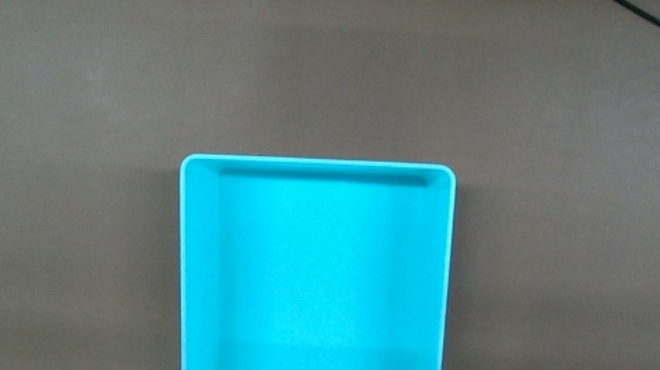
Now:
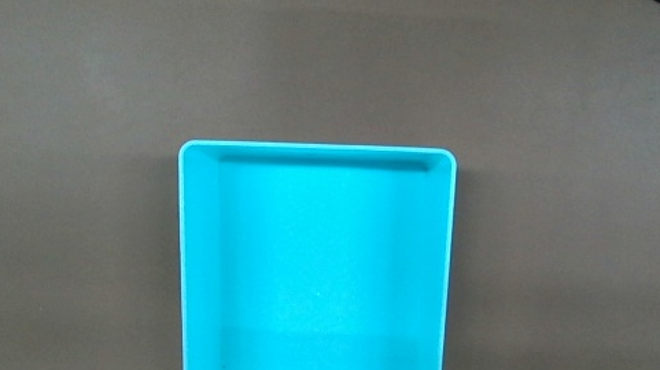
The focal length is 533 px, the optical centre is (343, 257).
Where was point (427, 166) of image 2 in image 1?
[426, 181]
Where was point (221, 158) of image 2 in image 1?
[222, 171]
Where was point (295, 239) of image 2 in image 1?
[295, 252]
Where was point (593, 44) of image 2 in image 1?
[590, 63]
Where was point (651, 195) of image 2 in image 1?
[646, 211]
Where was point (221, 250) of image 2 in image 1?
[221, 262]
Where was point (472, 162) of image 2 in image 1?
[471, 177]
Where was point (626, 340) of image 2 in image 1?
[622, 355]
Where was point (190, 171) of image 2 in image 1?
[191, 185]
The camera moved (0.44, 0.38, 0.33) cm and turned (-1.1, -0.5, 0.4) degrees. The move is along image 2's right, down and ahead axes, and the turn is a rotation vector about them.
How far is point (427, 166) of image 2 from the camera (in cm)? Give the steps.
In image 1: (426, 181)
Lens distortion: small
With the camera's turn undone = (426, 181) rotated by (1.1, 0.5, -0.4) degrees = (430, 170)
Disparity in y = 170 - 166 = 4 px, too small to triangulate
Estimated depth ≈ 54.7 cm
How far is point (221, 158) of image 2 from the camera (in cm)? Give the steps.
In image 1: (222, 171)
Lens distortion: small
With the camera's turn undone = (222, 171) rotated by (1.1, 0.5, -0.4) degrees = (226, 161)
Disparity in x = 226 - 221 = 5 px, too small to triangulate
Estimated depth ≈ 54.8 cm
